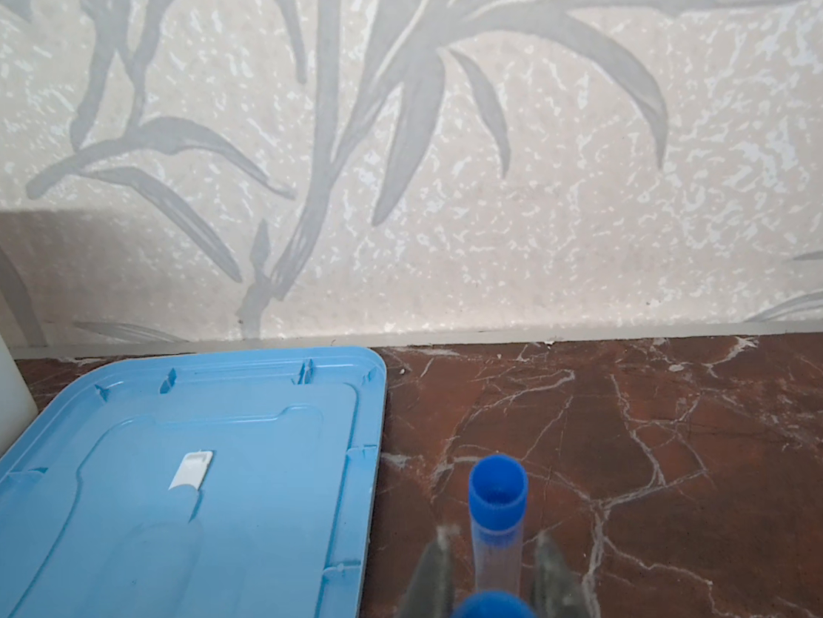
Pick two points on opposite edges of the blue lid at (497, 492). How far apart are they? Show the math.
True size ≈ 1.5 cm
Edge pixels: (469, 492), (527, 492)
Apparent size = 527 − 469 = 58 px
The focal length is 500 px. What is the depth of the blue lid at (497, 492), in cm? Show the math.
Depth = focal length × true size / apparent size = 500 × 1.5 / 58 = 12.9 cm
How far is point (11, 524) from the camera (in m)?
0.299
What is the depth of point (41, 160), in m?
0.396
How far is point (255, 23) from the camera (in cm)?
35.1
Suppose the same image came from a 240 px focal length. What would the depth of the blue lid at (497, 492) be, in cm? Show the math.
Depth = focal length × true size / apparent size = 240 × 1.5 / 58 = 6.2 cm
